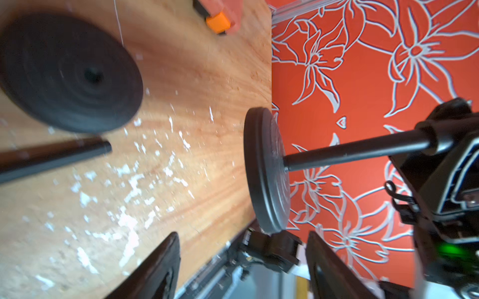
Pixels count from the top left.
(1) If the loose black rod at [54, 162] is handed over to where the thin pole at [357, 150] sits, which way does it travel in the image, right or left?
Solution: right
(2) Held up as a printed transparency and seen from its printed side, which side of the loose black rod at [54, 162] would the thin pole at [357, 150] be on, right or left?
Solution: right
